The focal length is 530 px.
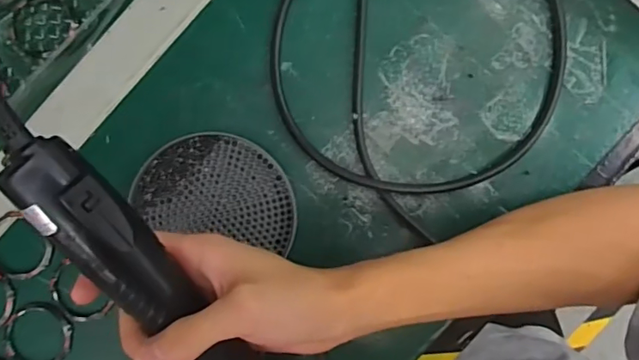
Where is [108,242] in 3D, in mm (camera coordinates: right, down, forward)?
(-104, 31, 256)

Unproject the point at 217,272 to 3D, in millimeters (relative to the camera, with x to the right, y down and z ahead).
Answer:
(-55, 50, 282)

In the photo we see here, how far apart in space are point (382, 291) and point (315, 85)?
6.19 inches

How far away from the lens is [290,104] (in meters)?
0.374

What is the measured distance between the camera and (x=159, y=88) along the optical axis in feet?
1.231

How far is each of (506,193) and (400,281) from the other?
0.406ft

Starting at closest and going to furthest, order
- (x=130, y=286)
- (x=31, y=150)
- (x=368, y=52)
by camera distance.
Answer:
1. (x=31, y=150)
2. (x=130, y=286)
3. (x=368, y=52)

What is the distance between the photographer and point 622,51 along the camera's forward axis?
14.88 inches

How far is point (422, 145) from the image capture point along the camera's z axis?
37.5cm

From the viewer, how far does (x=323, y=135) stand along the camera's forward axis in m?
0.375

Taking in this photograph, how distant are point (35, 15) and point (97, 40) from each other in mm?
53

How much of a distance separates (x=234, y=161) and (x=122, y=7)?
0.451ft

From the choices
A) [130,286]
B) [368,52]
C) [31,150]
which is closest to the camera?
[31,150]

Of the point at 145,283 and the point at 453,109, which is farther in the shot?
the point at 453,109

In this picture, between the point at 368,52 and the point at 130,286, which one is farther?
the point at 368,52

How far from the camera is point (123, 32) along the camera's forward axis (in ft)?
1.234

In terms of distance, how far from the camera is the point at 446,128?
376 millimetres

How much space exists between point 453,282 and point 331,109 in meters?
0.147

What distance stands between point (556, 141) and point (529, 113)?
0.028 metres

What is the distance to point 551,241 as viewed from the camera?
0.310m

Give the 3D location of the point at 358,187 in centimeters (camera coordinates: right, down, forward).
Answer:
(2.8, 0.6, 37.4)

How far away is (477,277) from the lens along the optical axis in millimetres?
308
